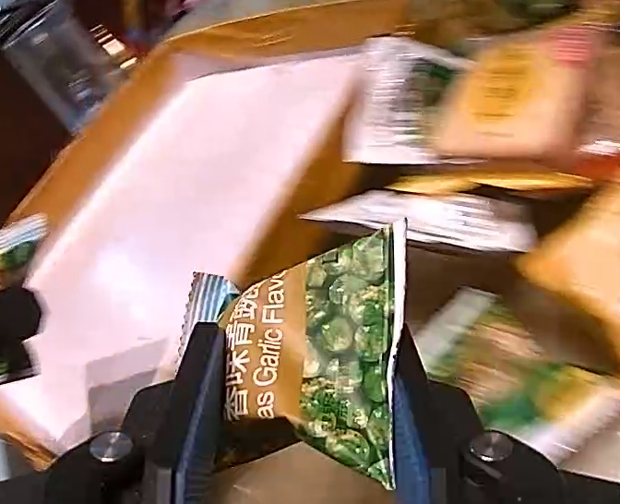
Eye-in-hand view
Q1. Depth to the spot at pixel 359,320, please.
A: 11.7 cm
B: 21.8 cm
A1. A

Q2. The spot at pixel 301,462 and the spot at pixel 354,255: distance?
A: 1.6 cm
B: 3.4 cm
C: 14.8 cm
D: 7.1 cm
A2. C

Q3. Give me the depth of the spot at pixel 354,255.
A: 25.0 cm
B: 6.3 cm
C: 12.5 cm
D: 3.1 cm
A3. C

Q4. What distance separates the spot at pixel 131,255 from the camera?
A: 34.2 cm
B: 22.5 cm
A4. A

Q5. Can you tell how far the spot at pixel 189,409 is from the camera?
A: 9.2 cm
B: 18.4 cm
A5. A

Q6. how far away is the spot at pixel 301,462 from the camera in this shot
A: 8.6 cm
B: 24.0 cm
C: 12.1 cm
D: 17.1 cm
A6. B

Q7. What's the camera-distance offset of the spot at pixel 76,148 beyond the spot at pixel 479,336?
A: 13.8 cm
B: 19.9 cm
A7. B

Q8. What is the true 3D distance from the spot at pixel 76,148 to the spot at pixel 359,320?
A: 62.1 cm
B: 33.2 cm
C: 17.7 cm
A8. B

